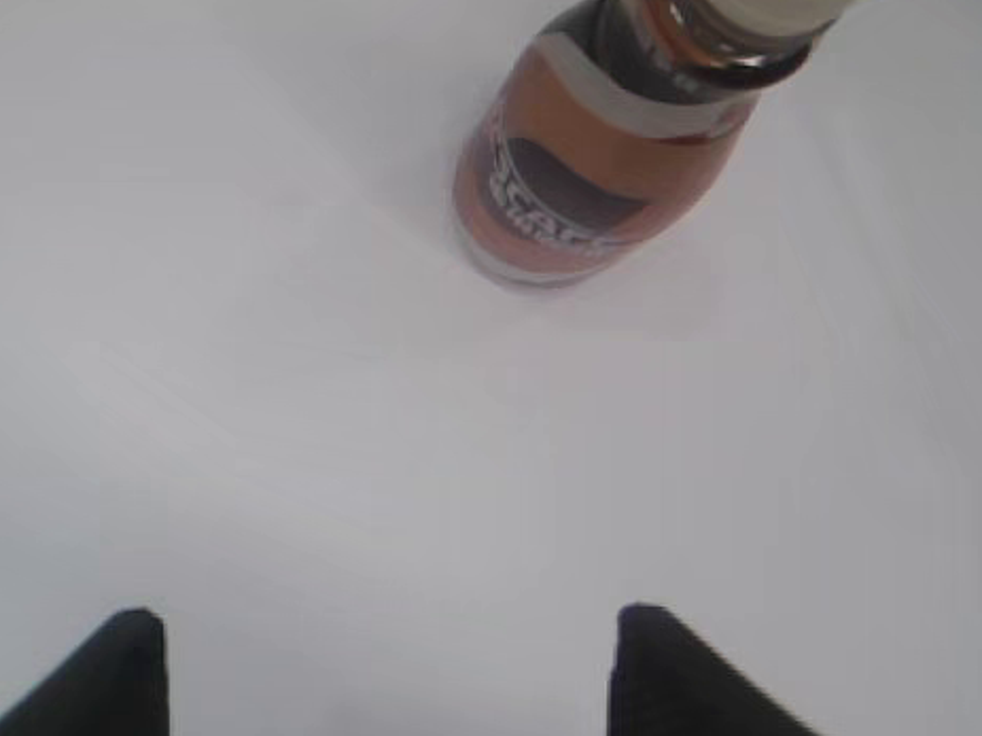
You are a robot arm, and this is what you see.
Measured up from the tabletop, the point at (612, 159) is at 94 millimetres.
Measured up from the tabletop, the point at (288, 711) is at 0 millimetres.
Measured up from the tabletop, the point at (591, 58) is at 104 millimetres.
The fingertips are 183 millimetres off the tabletop.
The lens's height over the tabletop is 305 millimetres.
